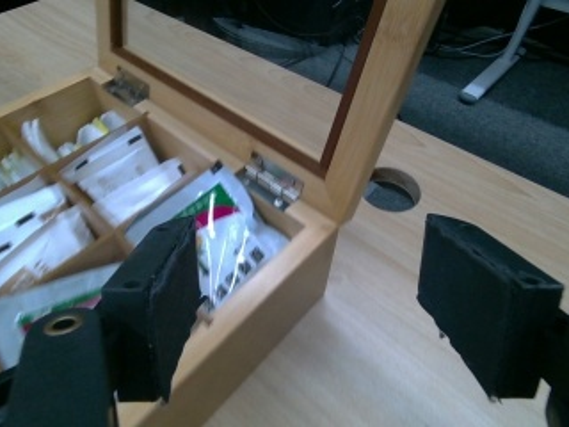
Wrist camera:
(1) Estimate depth: the spot at pixel (x=264, y=244). Answer in a sentence.
Solution: The distance from the camera to the spot at pixel (x=264, y=244) comes out to 21 cm.
(2) What depth would a depth sensor at the camera report for the spot at pixel (x=61, y=104)? Use a full sentence.
Solution: Judging by eye, the spot at pixel (x=61, y=104) is 27 cm from the camera.
(3) If you measured from the camera, how much farther would the spot at pixel (x=340, y=370) be than the spot at pixel (x=146, y=301)? Use a full sentence.
Solution: The spot at pixel (x=340, y=370) is more remote from the camera than the spot at pixel (x=146, y=301) by 16 cm.
(4) Need to know if the spot at pixel (x=456, y=392) is further from the camera than the spot at pixel (x=372, y=146). Return a boolean.
Solution: true
(5) What's the camera's distance to the spot at pixel (x=184, y=96)? Use a full sentence.
Solution: The z-distance from the camera to the spot at pixel (x=184, y=96) is 24 cm.
(6) How far do you reckon the spot at pixel (x=456, y=392) is from the spot at pixel (x=264, y=244)? Use a full sentence.
Solution: A string stretched from the spot at pixel (x=456, y=392) to the spot at pixel (x=264, y=244) would measure 14 cm.
